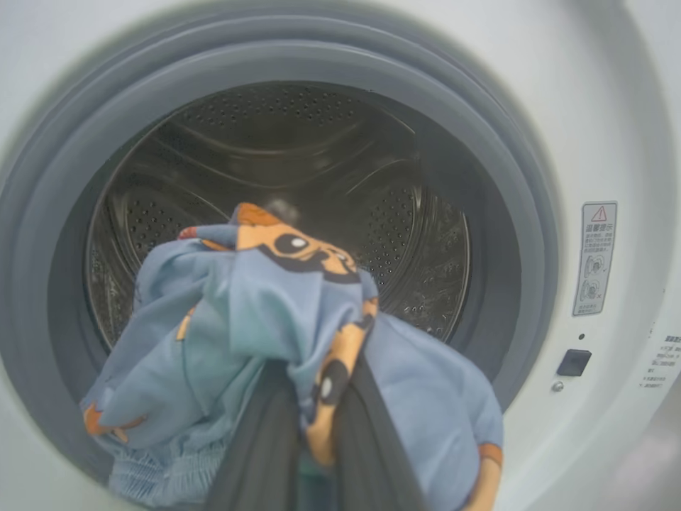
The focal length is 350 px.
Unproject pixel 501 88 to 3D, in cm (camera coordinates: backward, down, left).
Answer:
(-18.5, -8.6, -8.3)

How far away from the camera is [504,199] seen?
0.666ft

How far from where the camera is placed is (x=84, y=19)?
0.450ft

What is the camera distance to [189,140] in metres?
0.479

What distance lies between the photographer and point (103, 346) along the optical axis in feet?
0.824

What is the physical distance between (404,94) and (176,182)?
0.419 m

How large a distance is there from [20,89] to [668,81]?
0.308 meters

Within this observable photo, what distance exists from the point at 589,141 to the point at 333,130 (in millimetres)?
347

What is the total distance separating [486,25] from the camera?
171 millimetres

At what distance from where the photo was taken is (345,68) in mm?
163

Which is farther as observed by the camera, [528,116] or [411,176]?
[411,176]

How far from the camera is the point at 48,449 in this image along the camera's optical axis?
7.53 inches

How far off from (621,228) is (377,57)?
192 mm

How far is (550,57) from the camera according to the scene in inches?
7.18

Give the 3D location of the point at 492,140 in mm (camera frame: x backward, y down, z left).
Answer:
(-188, -60, -80)

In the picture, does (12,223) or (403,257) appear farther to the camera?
(403,257)

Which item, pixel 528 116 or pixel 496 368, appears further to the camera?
pixel 496 368
